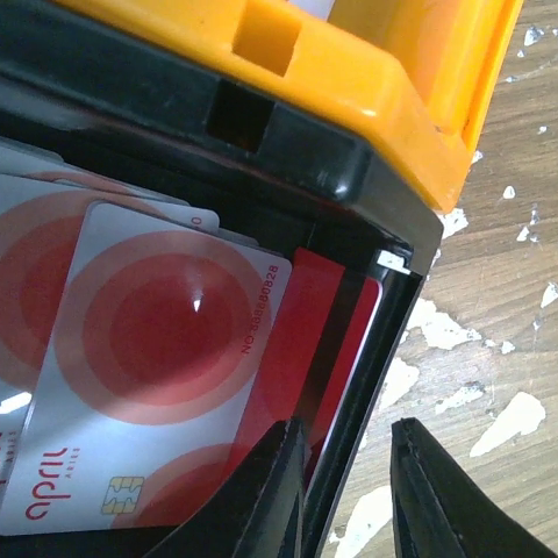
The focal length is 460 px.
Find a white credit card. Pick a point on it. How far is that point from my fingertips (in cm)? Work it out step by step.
Where the fingertips would meet: pixel (347, 447), depth ~ 9.5 cm
White credit card: pixel (167, 308), depth ~ 11.6 cm
Ahead = object depth - fingertip depth = 11.6 - 9.5 = 2.1 cm
Right of the fingertips ~ -4.6 cm
Down from the fingertips ~ -2.8 cm
Distance = sqrt(ahead**2 + right**2 + down**2) = sqrt(2.1**2 + (-4.6)**2 + (-2.8)**2) = 5.8 cm
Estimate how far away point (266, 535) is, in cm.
6.4
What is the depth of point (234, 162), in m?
0.061
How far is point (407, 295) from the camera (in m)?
0.110
